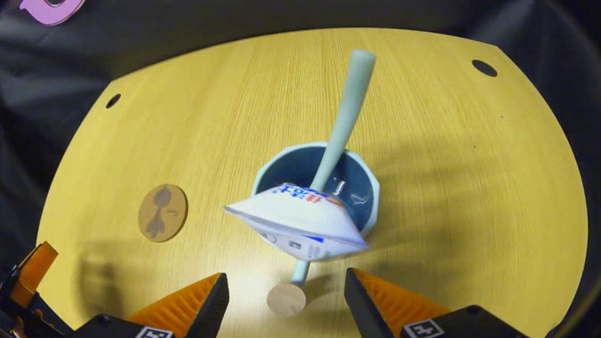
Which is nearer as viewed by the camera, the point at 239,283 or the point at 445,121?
the point at 239,283

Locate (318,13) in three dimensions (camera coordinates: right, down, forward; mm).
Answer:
(44, -361, 380)

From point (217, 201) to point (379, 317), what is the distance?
21.0cm

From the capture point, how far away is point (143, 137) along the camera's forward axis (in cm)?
32.4

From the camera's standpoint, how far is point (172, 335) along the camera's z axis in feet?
0.191

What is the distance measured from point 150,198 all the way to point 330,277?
0.791ft

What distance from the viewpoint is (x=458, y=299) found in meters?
0.152

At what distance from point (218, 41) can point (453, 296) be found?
2.064 feet

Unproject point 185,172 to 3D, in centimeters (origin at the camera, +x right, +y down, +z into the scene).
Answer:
(-14.5, 0.4, 27.3)

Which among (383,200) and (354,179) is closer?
(354,179)

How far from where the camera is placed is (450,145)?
0.236 metres

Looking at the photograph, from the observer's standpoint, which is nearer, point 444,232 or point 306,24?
point 444,232

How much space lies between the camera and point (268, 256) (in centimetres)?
20.7

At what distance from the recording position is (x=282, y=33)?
1.391ft

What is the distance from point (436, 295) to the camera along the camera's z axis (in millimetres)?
161

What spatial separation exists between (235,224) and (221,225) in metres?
0.016

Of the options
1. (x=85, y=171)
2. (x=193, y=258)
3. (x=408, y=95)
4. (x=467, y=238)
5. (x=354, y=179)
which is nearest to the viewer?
(x=354, y=179)

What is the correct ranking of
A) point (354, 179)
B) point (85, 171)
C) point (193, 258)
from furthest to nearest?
point (85, 171), point (193, 258), point (354, 179)

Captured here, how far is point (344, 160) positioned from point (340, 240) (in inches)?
2.63

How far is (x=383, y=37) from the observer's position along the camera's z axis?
36.6 cm

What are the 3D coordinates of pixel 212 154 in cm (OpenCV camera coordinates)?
(-10.9, -2.1, 27.9)

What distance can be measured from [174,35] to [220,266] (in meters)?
0.535

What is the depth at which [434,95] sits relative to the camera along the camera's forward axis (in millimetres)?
276
